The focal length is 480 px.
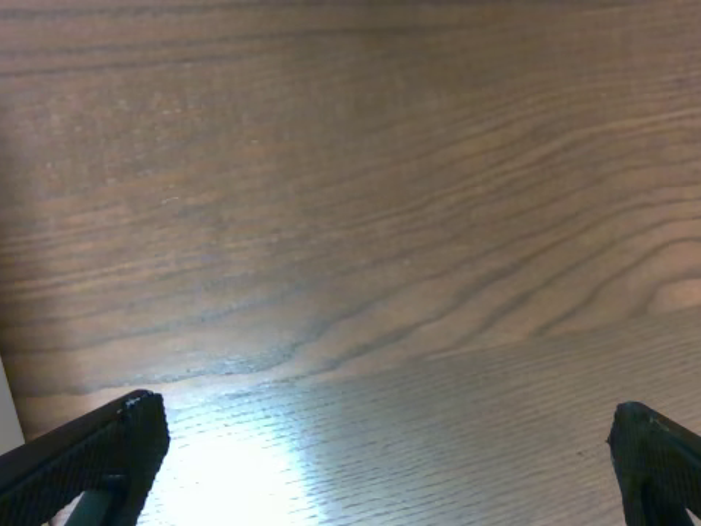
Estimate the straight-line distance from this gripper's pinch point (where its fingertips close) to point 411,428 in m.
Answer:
0.20

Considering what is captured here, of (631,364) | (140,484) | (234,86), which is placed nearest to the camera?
(140,484)

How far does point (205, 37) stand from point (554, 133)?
208 millimetres

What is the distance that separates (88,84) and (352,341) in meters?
0.20

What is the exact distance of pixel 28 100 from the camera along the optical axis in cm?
26.4

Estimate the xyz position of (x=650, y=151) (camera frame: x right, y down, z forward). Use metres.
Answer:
(0.187, -0.069, 0.279)

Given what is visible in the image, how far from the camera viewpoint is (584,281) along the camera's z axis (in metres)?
0.28

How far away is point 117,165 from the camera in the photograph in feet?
0.88

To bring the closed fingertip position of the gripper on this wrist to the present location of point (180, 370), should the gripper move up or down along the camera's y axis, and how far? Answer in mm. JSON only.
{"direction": "down", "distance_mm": 27}

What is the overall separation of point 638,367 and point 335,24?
0.28 metres

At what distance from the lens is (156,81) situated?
0.27 m

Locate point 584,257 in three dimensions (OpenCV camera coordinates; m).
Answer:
(0.145, -0.003, 0.283)

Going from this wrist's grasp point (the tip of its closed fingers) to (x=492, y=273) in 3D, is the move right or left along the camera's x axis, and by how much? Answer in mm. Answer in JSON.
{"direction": "right", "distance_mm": 80}

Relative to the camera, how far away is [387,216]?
0.28m

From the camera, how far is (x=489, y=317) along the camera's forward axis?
283 mm

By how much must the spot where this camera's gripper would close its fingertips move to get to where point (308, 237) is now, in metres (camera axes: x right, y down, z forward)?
(-0.030, -0.049, 0.181)

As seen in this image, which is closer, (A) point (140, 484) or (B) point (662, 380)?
(A) point (140, 484)

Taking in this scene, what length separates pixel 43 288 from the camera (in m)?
0.27

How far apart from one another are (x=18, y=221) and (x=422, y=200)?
22.3cm

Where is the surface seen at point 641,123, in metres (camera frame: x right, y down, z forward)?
(0.180, -0.086, 0.278)

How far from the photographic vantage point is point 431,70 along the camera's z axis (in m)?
0.27

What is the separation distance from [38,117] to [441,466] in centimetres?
30.4

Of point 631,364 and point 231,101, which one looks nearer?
point 231,101

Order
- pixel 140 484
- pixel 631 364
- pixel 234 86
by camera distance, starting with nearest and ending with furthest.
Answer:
pixel 140 484
pixel 234 86
pixel 631 364

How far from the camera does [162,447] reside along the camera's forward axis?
4.00 inches

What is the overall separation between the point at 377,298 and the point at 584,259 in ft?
0.43
